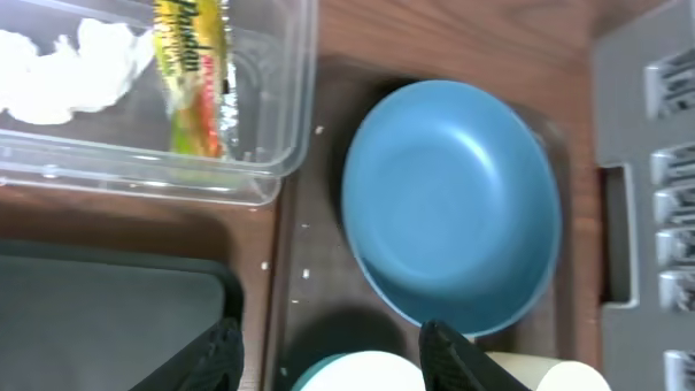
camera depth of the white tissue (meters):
0.224
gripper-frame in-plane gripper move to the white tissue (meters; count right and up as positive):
[-0.172, 0.039]
